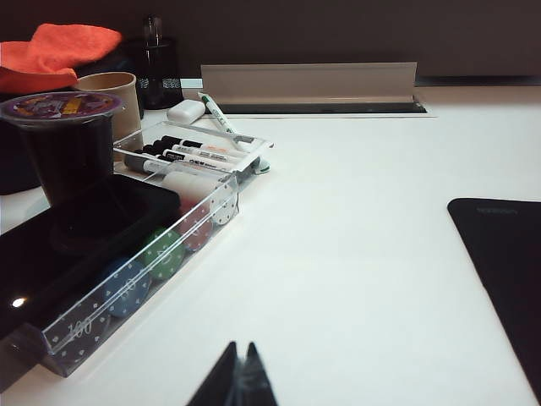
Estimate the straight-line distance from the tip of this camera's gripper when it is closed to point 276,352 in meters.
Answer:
0.164

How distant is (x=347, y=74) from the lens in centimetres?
64.9

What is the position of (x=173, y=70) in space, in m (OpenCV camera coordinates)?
(-0.174, -0.223, 0.644)

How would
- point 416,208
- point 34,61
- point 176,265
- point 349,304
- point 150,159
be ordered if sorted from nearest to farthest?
point 349,304 → point 176,265 → point 416,208 → point 150,159 → point 34,61

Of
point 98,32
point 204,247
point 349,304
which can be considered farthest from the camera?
point 98,32

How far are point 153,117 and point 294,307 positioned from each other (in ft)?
1.479

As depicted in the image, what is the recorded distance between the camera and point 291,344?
0.829 feet

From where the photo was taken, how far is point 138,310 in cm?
28.1

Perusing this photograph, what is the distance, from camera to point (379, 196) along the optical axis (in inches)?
15.74

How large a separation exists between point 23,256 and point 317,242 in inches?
8.63

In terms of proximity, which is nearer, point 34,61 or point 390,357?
point 390,357

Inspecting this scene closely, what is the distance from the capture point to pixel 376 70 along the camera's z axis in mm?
643

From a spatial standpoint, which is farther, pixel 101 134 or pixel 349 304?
pixel 101 134

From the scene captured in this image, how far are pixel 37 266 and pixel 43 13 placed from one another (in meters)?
0.607

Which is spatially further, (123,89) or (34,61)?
(34,61)

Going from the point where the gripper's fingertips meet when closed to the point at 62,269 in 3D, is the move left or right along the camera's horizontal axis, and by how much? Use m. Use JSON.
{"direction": "left", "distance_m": 0.123}

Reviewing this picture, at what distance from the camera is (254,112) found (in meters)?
0.625

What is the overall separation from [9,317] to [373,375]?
20.8cm

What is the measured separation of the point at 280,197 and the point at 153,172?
142 millimetres

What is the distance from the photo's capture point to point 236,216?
1.233 feet

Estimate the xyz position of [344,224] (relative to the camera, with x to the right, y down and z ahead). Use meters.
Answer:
(0.063, 0.019, 0.361)

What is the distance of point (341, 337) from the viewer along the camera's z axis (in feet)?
0.840

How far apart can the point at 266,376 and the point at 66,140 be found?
0.746 ft

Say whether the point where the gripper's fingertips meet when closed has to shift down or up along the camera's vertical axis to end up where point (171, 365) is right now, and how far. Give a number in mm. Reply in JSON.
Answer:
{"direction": "down", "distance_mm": 64}

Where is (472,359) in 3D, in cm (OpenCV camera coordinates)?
(12.2, 9.7, 24.1)

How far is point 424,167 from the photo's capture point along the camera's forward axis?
449 millimetres

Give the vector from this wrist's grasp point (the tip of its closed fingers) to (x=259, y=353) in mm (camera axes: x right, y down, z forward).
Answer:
(-2, 59, 153)
